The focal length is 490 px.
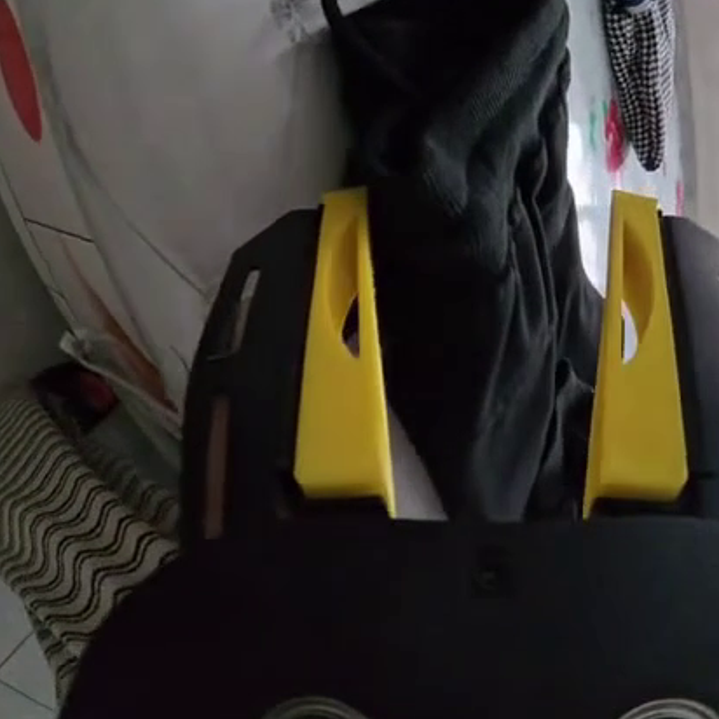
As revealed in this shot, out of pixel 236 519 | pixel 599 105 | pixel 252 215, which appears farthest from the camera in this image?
pixel 599 105

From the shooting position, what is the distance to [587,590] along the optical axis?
0.052 meters

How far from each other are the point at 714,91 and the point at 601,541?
6.663 feet

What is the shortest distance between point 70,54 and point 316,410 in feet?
0.412

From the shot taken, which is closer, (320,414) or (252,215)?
(320,414)

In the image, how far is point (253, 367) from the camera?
0.288 feet

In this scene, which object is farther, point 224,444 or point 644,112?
point 644,112

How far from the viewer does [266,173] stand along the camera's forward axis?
15.9cm

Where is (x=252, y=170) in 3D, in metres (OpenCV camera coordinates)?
(-0.038, -0.060, 0.157)

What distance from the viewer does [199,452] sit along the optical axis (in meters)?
0.082

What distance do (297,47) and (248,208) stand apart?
0.058m

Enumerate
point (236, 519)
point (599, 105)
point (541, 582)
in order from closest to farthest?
point (541, 582), point (236, 519), point (599, 105)

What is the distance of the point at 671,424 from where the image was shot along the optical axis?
66 mm

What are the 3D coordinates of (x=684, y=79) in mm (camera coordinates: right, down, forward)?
(1185, -988, 1314)

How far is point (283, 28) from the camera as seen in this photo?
142 mm

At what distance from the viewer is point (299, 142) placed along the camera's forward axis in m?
0.162

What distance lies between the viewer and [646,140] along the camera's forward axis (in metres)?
0.583

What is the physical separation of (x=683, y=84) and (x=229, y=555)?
2.005 metres

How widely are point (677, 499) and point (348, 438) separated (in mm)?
49

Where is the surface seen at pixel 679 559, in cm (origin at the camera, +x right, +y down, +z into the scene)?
(3.5, 2.7, 5.0)

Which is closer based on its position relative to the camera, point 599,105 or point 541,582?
point 541,582

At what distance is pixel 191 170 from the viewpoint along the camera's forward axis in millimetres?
146
